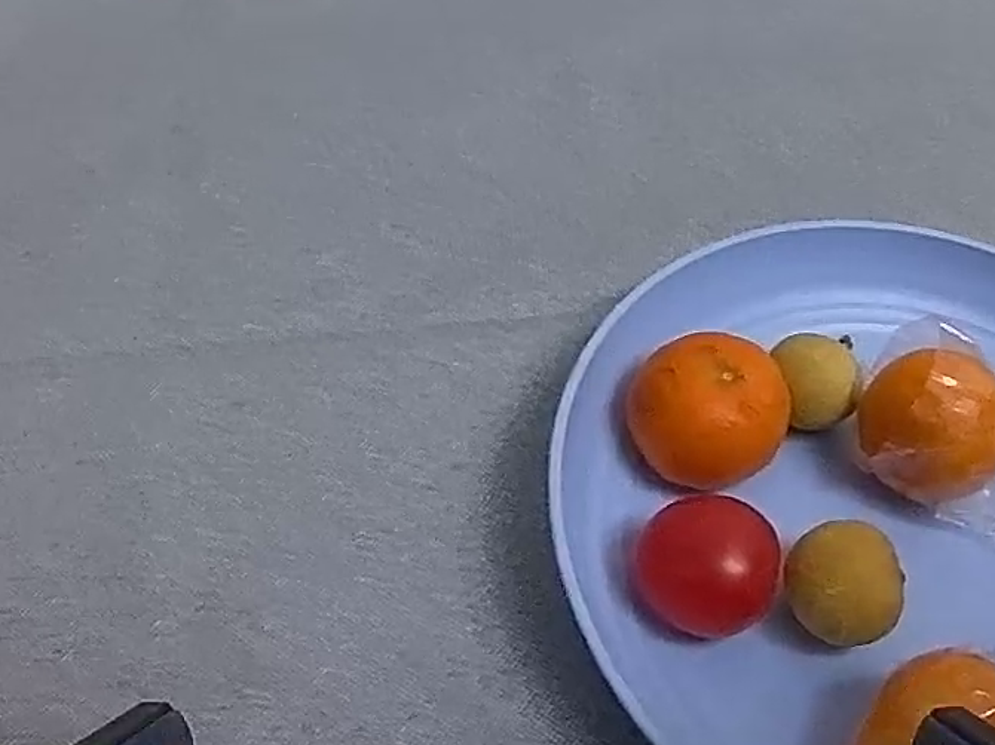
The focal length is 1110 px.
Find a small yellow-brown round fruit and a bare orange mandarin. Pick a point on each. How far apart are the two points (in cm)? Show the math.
Small yellow-brown round fruit: at (814, 382), depth: about 27.4 cm
Bare orange mandarin: at (710, 408), depth: about 25.4 cm
Offset in the image plane: about 3.0 cm
Depth offset = 27.4 - 25.4 = 2.0 cm
Straight-line distance = sqrt(offset in the image plane^2 + depth offset^2) = sqrt(3.0^2 + 2.0^2) = 3.6 cm
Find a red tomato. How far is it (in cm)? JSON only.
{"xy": [710, 564], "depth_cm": 23.4}
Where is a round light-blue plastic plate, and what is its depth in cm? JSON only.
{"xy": [903, 267], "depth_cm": 30.7}
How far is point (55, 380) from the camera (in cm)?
27.0
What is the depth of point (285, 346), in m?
0.288
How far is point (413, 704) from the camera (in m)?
0.229
